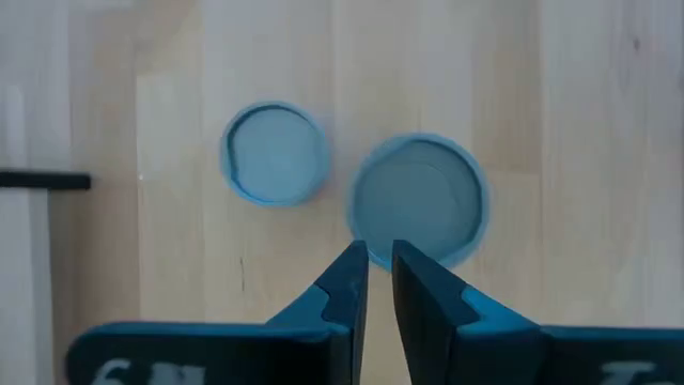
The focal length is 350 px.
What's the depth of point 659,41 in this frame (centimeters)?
23.5 cm
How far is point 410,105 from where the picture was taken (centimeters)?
23.9 cm
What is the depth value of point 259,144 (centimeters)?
21.6 cm
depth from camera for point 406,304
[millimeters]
85 mm
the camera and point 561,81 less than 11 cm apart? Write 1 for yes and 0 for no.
0
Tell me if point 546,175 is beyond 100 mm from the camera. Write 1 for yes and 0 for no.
1
